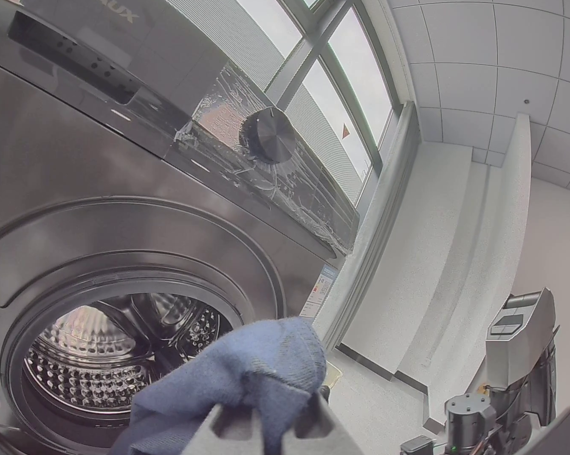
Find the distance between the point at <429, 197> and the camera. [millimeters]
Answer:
The point at <429, 197> sits about 2388mm away.
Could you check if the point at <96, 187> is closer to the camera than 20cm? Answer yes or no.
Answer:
Yes
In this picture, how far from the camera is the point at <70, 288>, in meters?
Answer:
That's 0.126m.
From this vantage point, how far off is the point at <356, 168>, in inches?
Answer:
78.5in or so.
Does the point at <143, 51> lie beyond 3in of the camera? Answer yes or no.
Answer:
Yes
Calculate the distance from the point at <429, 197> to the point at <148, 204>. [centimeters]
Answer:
Around 291.0cm.
